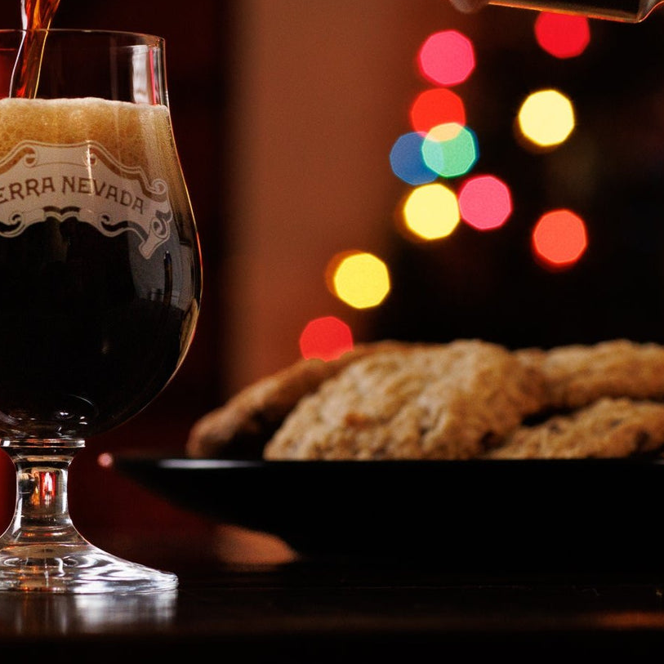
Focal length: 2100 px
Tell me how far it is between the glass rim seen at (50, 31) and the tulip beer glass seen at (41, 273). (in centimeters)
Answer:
Around 6.7 centimeters, point to point.
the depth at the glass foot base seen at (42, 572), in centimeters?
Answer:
About 52.5 centimeters from the camera.
